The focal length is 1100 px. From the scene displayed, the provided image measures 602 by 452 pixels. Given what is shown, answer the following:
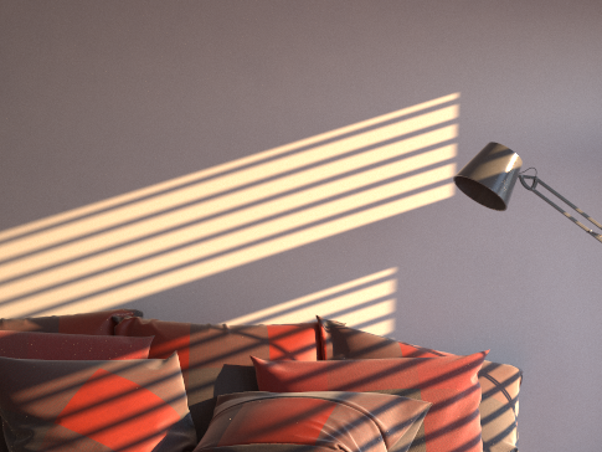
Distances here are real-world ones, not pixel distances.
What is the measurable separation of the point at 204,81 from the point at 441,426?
5.02 ft

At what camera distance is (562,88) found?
4001 millimetres

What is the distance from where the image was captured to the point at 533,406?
3.92 meters

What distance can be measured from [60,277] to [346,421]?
4.48ft

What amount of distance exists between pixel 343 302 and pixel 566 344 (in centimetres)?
84

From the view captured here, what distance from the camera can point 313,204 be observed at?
393 cm

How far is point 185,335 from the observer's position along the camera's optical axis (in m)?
3.58

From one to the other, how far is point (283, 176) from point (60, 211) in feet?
2.54

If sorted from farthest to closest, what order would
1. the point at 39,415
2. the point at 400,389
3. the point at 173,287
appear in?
the point at 173,287 > the point at 400,389 > the point at 39,415

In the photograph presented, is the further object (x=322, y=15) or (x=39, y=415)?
(x=322, y=15)

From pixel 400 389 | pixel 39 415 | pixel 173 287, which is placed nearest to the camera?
pixel 39 415

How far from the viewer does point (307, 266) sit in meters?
3.91

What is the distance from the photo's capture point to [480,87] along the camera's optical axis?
13.1 feet

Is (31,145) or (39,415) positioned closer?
(39,415)

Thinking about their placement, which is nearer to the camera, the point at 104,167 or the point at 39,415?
the point at 39,415

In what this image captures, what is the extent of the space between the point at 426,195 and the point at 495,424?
895 mm

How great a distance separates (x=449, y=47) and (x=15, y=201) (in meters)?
1.61

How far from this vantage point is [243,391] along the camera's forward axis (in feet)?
11.3

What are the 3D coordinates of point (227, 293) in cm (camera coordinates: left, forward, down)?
(25, 389, 24)

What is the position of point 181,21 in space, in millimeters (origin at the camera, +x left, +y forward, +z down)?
(409, 3956, -707)

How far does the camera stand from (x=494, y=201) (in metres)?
3.49

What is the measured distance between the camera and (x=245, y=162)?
12.9 ft

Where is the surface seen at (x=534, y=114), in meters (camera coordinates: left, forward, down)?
(-0.85, 3.99, -0.41)
